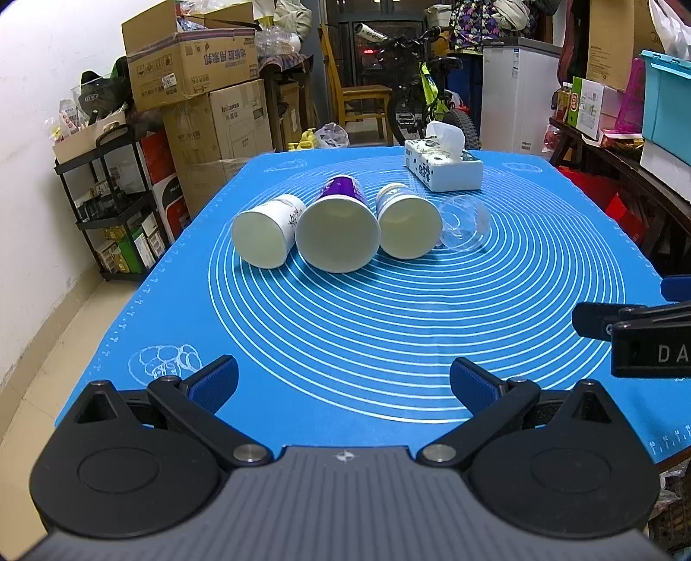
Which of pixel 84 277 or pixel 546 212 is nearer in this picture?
pixel 546 212

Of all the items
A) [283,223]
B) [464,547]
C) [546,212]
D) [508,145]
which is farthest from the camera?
[508,145]

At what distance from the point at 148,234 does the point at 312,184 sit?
85.7 cm

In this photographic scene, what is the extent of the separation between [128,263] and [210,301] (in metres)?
0.996

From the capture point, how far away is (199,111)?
2.873 feet

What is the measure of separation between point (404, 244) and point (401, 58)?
1.450 m

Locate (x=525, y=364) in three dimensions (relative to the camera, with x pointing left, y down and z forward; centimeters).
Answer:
(-14.1, 6.5, 22.1)

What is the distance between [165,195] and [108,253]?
34.0 cm

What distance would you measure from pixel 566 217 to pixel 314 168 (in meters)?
0.442

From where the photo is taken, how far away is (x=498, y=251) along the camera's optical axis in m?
0.337

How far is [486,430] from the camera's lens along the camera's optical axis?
0.222 feet

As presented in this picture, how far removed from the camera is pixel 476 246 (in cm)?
34.7

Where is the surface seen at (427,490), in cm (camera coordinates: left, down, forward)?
(-1.5, 3.8, 4.8)

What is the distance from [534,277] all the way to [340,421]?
9.55 inches

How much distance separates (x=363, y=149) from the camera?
2.129 feet

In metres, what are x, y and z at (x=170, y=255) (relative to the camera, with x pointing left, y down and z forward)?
(0.231, -0.035, 0.380)

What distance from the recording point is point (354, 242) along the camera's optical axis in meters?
0.305

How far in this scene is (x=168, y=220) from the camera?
1118 mm

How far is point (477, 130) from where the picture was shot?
73.46 inches

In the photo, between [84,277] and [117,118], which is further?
[84,277]

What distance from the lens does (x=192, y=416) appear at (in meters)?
0.072

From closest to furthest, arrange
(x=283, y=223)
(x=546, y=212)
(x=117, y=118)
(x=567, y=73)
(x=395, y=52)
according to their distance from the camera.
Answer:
1. (x=283, y=223)
2. (x=546, y=212)
3. (x=117, y=118)
4. (x=567, y=73)
5. (x=395, y=52)

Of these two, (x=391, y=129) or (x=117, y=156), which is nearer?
(x=117, y=156)
